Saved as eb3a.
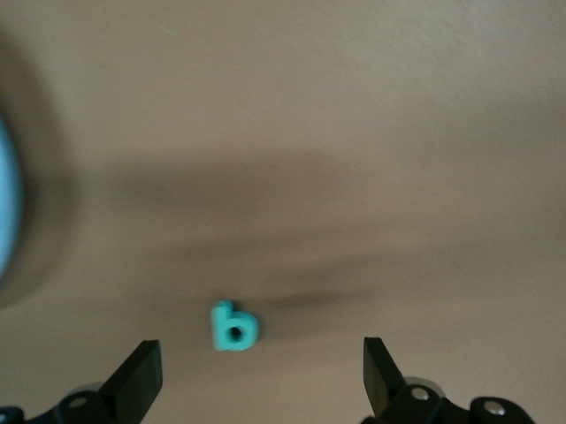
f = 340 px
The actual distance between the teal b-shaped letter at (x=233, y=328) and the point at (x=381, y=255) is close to 0.10 m.
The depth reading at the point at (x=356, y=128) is 0.18 m.
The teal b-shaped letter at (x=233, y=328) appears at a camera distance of 0.22 m.
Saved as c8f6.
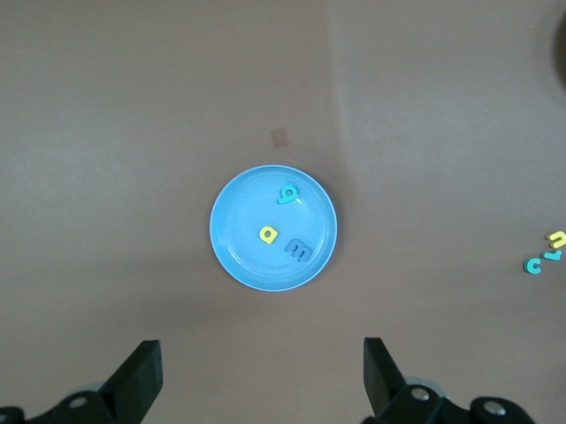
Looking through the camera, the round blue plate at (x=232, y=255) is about 0.55 m away.
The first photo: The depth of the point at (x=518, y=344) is 0.22 m.
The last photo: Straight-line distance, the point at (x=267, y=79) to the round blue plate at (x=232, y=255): 0.28 m.
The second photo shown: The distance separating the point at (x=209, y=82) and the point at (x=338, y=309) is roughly 0.42 m.
